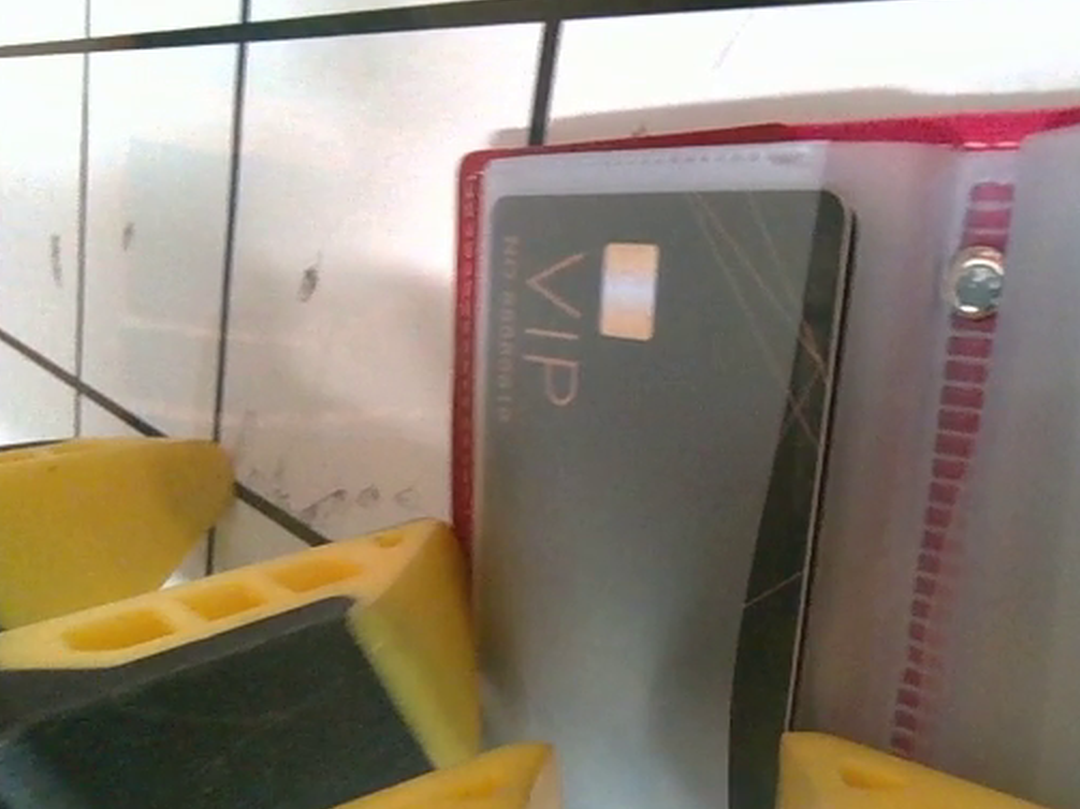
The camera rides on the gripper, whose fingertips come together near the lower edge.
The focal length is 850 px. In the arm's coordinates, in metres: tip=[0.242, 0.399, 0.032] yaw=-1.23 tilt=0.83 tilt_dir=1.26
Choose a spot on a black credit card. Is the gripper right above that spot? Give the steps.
Black credit card: at (647, 591)
Spot straight below the gripper: (722, 757)
Error right in the picture ≈ -0.009 m
Error up in the picture ≈ 0.019 m
Picture right, in the arm's axes = (cos(yaw), sin(yaw)) = (cos(-1.23), sin(-1.23)) = (0.334, -0.942)
Picture up, in the arm's axes = (-sin(yaw), cos(yaw)) = (0.942, 0.334)
Move = error right × picture right + error up × picture up = -0.009 × (0.334, -0.942) + 0.019 × (0.942, 0.334) = (0.015, 0.015) m
Goal = tip + move = (0.242, 0.399) + (0.015, 0.015) = (0.257, 0.414) m
Length of the move = √(0.015² + 0.015²) = 0.021 m
Lined up (within 0.02 m)? 0.021 ≥ 0.02, so no
